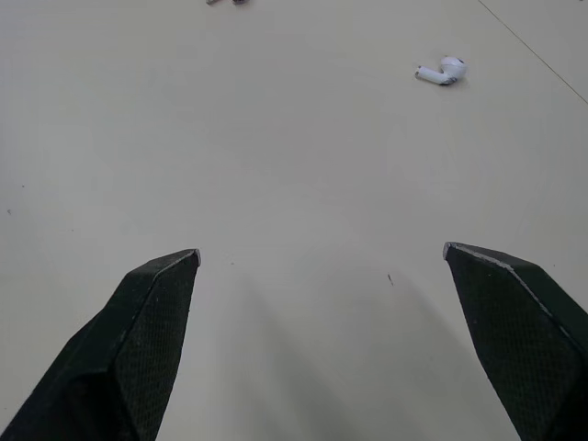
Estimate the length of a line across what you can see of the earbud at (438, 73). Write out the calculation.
True size ≈ 2.6 cm
Endpoints: (423, 79), (465, 65)
Size in the image = √((465 - 423)² + (79 - 65)²) = 44 px
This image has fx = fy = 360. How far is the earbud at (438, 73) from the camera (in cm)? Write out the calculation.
Distance = focal length · true size / size in the image = 360 · 2.6 / 44 = 21.3 cm
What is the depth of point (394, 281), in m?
0.145
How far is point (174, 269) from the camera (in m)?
0.084
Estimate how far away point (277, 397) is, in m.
0.134
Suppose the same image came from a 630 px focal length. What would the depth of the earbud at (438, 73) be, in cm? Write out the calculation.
Distance = focal length · true size / size in the image = 630 · 2.6 / 44 = 37.2 cm
